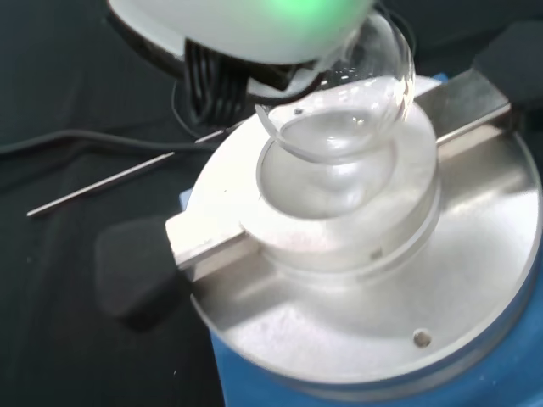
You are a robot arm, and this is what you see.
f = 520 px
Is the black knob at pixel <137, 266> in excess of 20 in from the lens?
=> No
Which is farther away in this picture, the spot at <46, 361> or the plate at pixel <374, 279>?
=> The spot at <46, 361>
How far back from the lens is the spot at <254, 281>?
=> 7.7 in
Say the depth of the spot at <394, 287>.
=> 7.0 in
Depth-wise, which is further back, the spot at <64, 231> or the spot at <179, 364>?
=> The spot at <64, 231>
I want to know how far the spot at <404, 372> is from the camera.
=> 6.4 in
